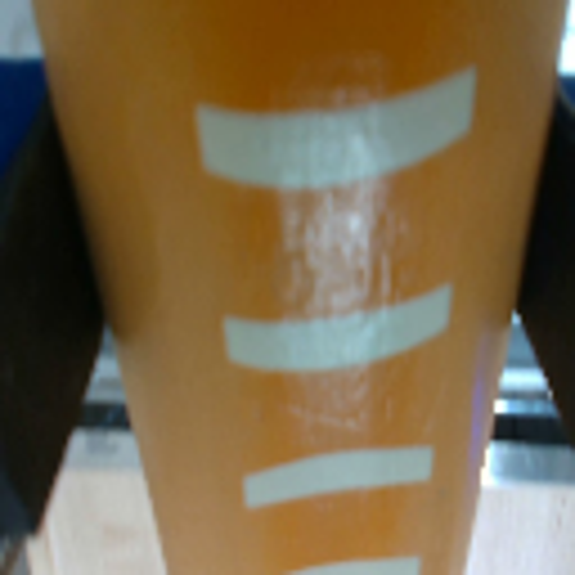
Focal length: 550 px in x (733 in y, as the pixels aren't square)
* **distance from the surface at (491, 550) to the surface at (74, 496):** 247mm
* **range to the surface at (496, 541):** 338mm
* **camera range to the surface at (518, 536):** 337mm
